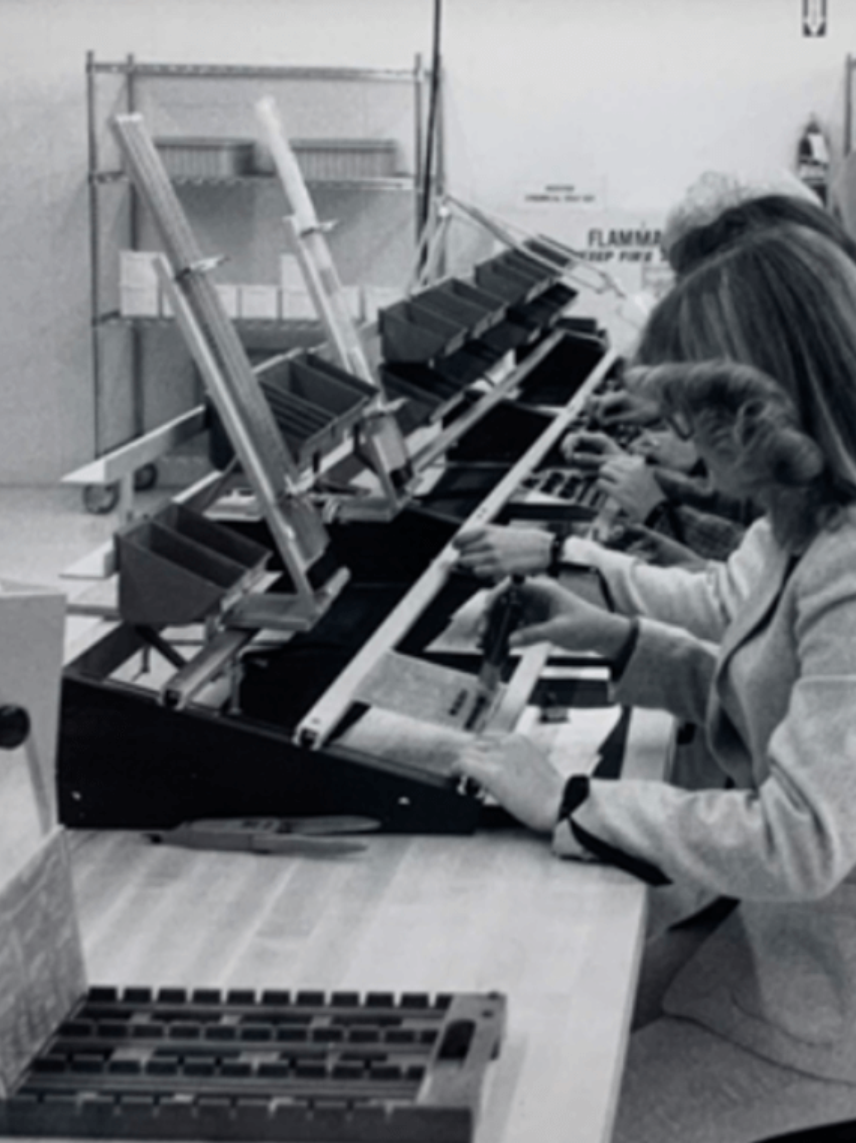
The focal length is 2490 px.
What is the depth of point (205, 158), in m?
7.824
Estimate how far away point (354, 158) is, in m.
8.070
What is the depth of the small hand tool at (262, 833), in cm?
237.3
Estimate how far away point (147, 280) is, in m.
7.891
